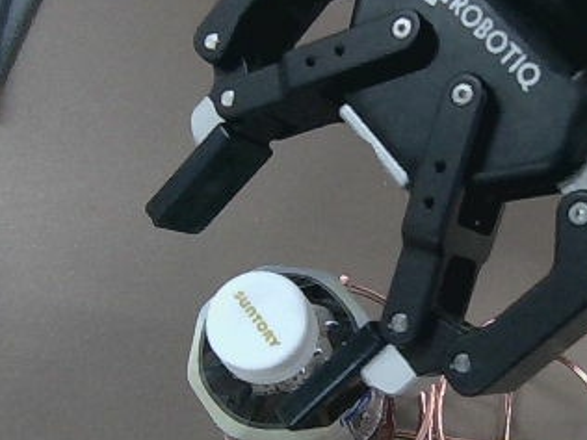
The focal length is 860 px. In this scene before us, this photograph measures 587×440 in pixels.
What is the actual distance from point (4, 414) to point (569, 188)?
35.4cm

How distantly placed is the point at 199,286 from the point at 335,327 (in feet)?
0.646

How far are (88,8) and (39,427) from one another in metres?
0.252

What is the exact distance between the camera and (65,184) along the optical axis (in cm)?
50.6

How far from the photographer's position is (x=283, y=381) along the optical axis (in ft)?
0.880

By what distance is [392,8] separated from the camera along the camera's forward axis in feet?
0.732

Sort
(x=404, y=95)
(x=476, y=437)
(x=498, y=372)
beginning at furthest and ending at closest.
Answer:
1. (x=476, y=437)
2. (x=404, y=95)
3. (x=498, y=372)

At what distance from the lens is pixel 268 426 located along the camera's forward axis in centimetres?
29.4

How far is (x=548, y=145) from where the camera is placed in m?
0.196

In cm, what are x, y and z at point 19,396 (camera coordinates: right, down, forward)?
(-14.0, 9.1, 46.3)

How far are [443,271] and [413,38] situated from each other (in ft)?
0.189

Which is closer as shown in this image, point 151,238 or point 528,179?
point 528,179

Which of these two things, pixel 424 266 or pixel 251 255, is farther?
pixel 251 255

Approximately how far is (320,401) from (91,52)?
1.197ft

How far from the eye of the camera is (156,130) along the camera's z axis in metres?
0.515

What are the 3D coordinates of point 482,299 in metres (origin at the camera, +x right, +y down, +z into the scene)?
(0.103, 0.044, 0.463)

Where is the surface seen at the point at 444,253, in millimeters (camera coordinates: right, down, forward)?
(36, 8, 203)

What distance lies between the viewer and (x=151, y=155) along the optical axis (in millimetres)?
510

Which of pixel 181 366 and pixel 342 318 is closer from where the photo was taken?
pixel 342 318

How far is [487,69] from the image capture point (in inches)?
8.14

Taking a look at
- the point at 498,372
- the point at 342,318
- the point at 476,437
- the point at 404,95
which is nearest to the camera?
the point at 498,372

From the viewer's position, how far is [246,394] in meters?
0.290
